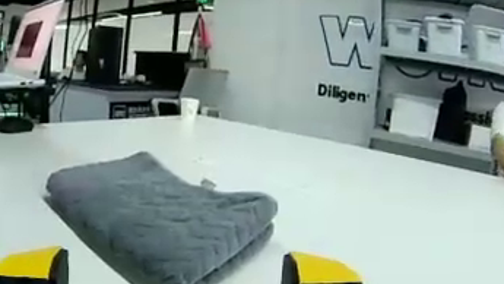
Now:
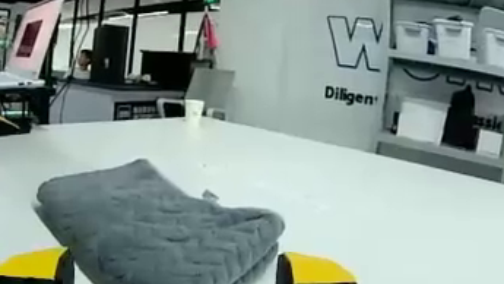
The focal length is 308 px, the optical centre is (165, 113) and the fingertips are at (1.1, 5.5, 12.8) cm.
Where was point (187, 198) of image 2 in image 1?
[187, 185]
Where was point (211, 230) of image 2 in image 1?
[211, 211]
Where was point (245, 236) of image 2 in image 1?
[242, 216]
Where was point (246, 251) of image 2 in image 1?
[243, 228]
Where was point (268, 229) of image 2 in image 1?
[263, 209]
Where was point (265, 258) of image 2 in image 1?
[261, 235]
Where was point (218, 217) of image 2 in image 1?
[217, 201]
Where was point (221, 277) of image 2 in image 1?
[222, 250]
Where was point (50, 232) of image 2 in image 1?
[60, 218]
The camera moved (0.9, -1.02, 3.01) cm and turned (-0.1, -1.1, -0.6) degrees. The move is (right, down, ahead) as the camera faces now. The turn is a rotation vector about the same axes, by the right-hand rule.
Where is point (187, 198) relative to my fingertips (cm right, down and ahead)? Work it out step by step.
Same point in image 1: (187, 185)
Lens distortion: too large to triangulate
Depth ≈ 37.3 cm
Right of the camera ≈ 2.8 cm
Down from the camera ≈ 10.5 cm
From the fingertips = (right, down, depth) - fingertips = (2.8, 10.5, 37.3) - (1.1, 5.5, 12.8) = (1.7, 5.0, 24.5) cm
Would closing now pinch that exact spot? no
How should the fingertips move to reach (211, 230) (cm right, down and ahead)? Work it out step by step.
Same point in image 1: (211, 211)
Lens distortion: too large to triangulate
Depth ≈ 28.8 cm
Right of the camera ≈ 4.5 cm
Down from the camera ≈ 11.6 cm
From the fingertips = (right, down, depth) - fingertips = (4.5, 11.6, 28.8) - (1.1, 5.5, 12.8) = (3.4, 6.1, 16.0) cm
Would closing now pinch that exact spot? no
